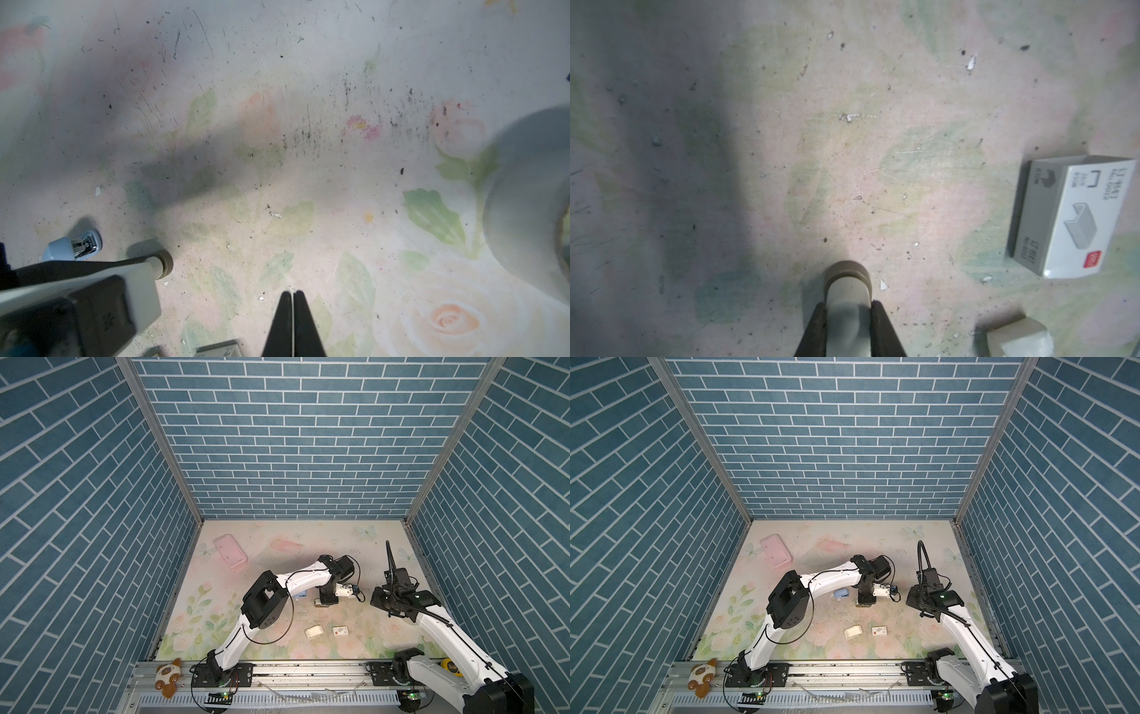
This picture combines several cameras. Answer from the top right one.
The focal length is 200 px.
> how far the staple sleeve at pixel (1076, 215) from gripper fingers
Approximately 114 millimetres.
